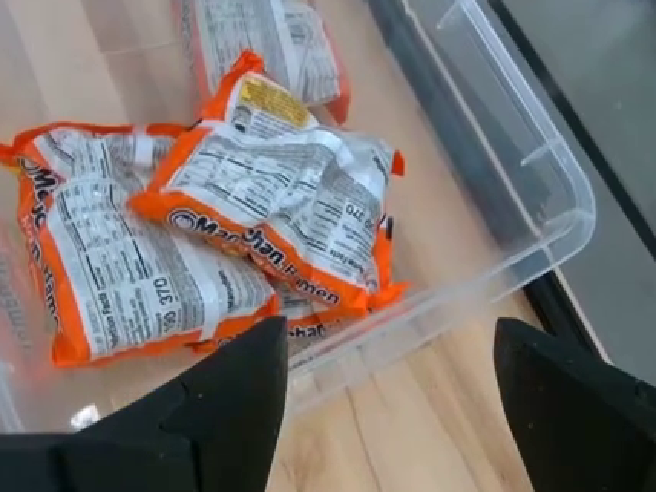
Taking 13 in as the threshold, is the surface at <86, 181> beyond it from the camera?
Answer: no
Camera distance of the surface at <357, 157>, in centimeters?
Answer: 26.5 cm
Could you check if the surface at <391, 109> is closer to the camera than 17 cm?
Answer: no
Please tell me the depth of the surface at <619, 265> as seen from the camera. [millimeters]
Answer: 1722 mm
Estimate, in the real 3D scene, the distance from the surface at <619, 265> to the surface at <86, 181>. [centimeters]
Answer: 188.1 cm
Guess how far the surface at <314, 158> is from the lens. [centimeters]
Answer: 24.6 cm
